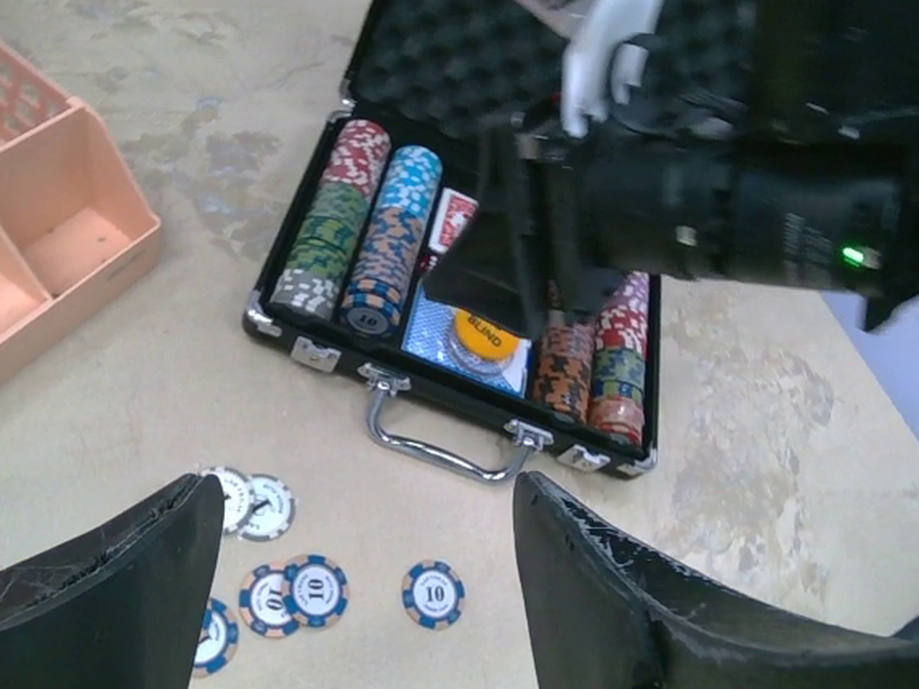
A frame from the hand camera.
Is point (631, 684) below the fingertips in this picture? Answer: yes
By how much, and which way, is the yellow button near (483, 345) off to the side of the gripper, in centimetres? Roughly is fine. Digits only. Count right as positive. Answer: 6
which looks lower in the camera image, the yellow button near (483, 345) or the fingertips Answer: the fingertips
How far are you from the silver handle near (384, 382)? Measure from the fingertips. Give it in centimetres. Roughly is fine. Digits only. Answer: 29
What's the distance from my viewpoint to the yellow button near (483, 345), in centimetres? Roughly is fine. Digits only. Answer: 47
